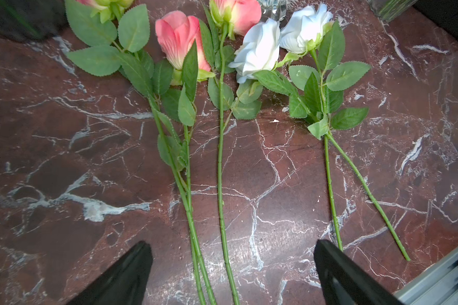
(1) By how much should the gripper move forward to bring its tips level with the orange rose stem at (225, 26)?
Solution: 22.8 cm
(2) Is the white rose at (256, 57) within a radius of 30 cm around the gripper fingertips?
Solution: yep
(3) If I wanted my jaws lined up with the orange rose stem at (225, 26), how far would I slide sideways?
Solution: left by 1.0 cm
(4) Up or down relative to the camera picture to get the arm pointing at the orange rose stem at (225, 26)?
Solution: up
